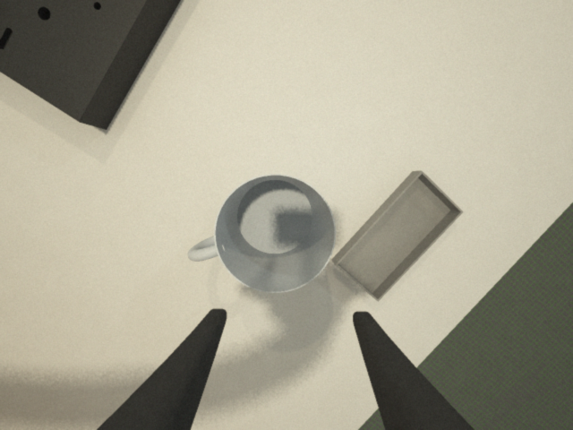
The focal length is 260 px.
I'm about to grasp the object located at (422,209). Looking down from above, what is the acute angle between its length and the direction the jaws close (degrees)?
49
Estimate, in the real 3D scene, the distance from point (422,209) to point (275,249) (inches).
6.8
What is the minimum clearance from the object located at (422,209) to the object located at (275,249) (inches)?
1.5
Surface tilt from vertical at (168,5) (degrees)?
0
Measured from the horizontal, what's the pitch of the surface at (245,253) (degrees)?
87
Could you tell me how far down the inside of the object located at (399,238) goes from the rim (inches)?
0.6
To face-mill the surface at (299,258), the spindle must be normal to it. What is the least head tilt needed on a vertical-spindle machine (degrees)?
87
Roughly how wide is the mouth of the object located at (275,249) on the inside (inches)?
3.6
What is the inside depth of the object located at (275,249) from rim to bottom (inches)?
3.5
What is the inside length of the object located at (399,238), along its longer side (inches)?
5.1
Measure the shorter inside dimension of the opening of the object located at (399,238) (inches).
2.4
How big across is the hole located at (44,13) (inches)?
0.4
